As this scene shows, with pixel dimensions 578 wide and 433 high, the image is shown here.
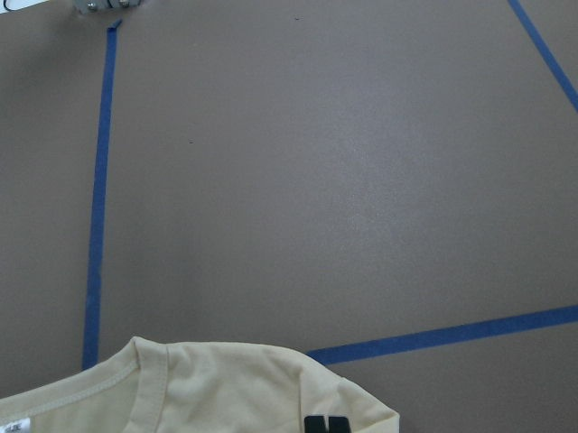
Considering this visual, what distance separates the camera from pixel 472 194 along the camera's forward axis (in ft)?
1.024

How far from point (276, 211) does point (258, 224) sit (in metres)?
0.017

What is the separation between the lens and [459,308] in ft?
0.894

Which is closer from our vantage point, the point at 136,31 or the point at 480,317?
the point at 480,317

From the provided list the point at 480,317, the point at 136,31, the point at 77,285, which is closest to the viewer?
the point at 480,317

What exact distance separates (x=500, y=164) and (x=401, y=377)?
18.1 centimetres

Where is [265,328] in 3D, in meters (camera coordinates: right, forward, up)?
(-0.016, 0.273, -0.074)

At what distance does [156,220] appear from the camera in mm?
315

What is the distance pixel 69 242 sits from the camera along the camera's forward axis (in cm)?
31.0

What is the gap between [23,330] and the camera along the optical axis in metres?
0.280

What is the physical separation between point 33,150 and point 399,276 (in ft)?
1.037

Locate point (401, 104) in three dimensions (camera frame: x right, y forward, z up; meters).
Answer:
(0.095, 0.357, 0.095)

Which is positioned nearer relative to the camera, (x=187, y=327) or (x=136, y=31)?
(x=187, y=327)

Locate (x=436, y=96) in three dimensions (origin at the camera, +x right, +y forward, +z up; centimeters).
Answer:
(12.6, 35.9, 10.3)

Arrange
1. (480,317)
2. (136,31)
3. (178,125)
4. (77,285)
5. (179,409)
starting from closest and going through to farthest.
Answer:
1. (179,409)
2. (480,317)
3. (77,285)
4. (178,125)
5. (136,31)

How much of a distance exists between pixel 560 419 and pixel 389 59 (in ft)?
0.999

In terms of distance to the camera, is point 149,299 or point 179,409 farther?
point 149,299

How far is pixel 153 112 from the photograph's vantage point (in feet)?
1.207

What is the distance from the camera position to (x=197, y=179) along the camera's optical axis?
1.086 feet

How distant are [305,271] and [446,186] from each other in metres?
0.127

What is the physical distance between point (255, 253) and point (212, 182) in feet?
0.232

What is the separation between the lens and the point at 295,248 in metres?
0.299

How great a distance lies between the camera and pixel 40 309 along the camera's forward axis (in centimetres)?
28.6
